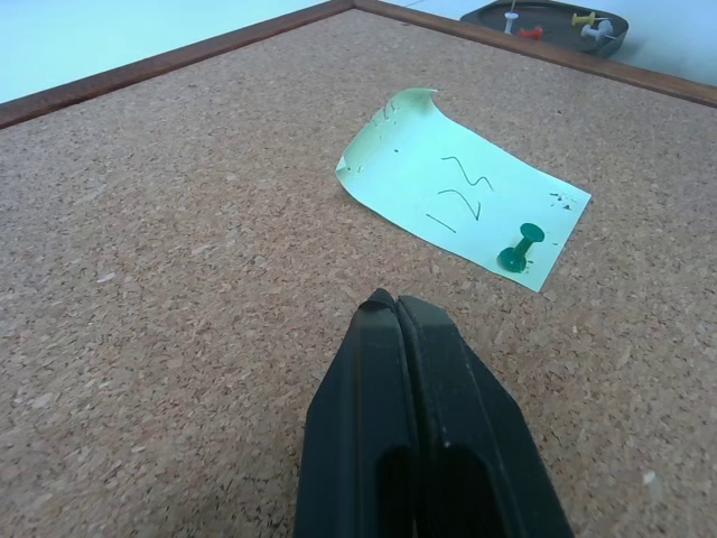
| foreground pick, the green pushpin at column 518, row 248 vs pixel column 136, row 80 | the green pushpin at column 518, row 248 |
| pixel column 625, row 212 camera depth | 14.2 cm |
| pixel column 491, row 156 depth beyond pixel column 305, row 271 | 3.2 cm |
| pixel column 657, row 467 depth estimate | 8.6 cm |
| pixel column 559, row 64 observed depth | 22.3 cm |
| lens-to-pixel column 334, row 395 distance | 6.9 cm |
